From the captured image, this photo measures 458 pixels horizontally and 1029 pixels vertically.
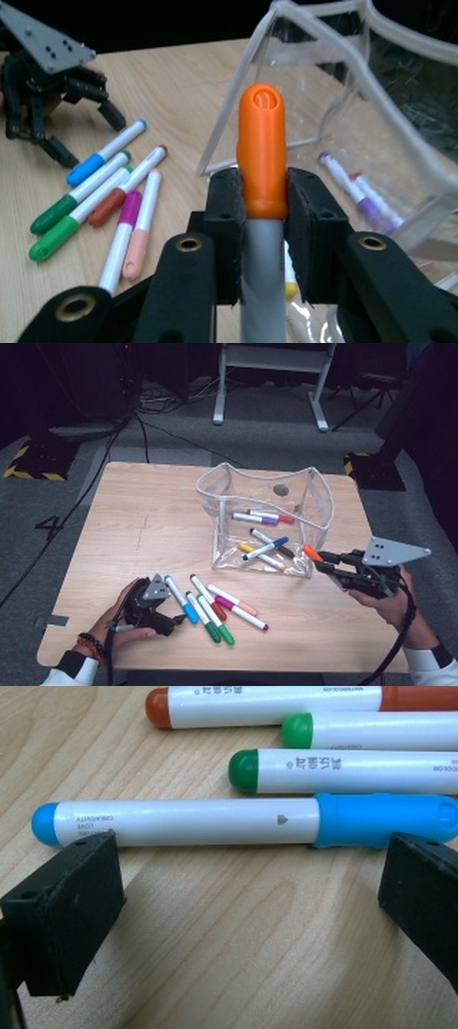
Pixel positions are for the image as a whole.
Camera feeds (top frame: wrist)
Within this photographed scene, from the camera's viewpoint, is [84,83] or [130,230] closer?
[130,230]

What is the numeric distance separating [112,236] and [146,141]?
0.486 ft

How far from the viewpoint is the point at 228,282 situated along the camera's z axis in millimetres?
78

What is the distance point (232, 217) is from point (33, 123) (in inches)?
13.32

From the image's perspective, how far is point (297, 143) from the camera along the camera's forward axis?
17.35 inches

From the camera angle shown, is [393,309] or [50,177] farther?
[50,177]

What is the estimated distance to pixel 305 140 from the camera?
0.45 m

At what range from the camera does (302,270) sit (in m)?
0.08

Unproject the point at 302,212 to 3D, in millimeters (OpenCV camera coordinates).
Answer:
(20, 11, 82)

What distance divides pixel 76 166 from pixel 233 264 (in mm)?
341

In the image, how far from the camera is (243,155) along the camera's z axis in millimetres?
119

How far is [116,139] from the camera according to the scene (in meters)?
0.39

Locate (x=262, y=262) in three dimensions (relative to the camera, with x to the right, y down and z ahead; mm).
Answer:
(10, 28, 96)

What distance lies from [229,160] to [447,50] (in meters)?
0.25

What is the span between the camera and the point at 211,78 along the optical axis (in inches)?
21.99

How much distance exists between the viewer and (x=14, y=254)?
285 millimetres

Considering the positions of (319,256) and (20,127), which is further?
(20,127)
